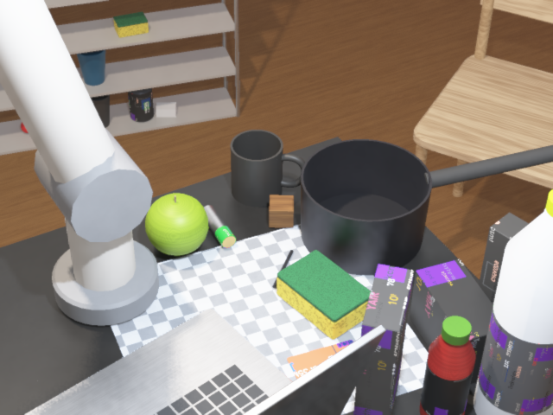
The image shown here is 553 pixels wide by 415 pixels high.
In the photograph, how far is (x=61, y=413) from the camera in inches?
45.11

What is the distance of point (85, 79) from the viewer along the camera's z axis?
10.003 ft

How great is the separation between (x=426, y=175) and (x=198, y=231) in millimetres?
305

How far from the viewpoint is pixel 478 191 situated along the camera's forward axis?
2957 millimetres

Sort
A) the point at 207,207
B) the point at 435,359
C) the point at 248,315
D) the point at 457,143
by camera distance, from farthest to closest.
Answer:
the point at 457,143 → the point at 207,207 → the point at 248,315 → the point at 435,359

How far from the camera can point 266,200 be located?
143.3 cm

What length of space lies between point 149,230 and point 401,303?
1.355 feet

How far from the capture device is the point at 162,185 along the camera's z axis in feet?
9.720

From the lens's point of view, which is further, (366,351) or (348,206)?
(348,206)

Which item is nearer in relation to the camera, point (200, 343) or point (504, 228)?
point (504, 228)

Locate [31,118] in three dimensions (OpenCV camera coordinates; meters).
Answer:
(-0.255, -0.092, 1.070)

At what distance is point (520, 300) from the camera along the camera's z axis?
1.018 m

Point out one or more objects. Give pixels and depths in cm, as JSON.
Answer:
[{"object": "box", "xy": [390, 347], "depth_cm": 103.1}, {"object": "cube", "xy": [281, 211], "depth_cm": 138.2}]

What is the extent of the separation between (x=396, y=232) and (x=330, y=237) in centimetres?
8.3

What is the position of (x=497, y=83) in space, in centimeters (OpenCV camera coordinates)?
(54.8, -30.8, 255.5)

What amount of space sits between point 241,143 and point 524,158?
386 mm

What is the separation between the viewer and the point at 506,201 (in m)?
2.926

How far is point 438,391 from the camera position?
1.114 meters
